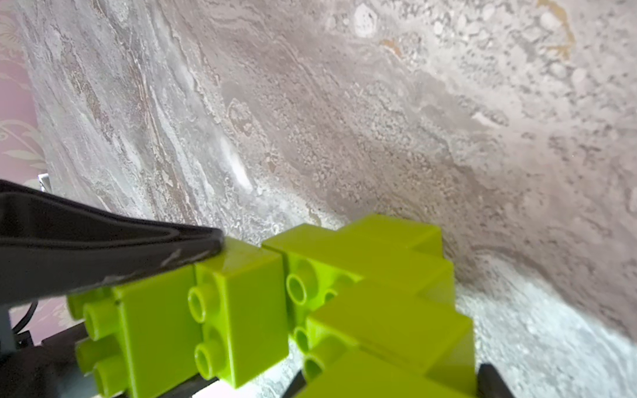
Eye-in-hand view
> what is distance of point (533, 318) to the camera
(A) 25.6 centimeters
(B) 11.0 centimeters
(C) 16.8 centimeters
B
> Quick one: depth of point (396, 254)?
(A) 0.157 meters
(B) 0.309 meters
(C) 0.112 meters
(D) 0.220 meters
C
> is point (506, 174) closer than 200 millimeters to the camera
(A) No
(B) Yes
B
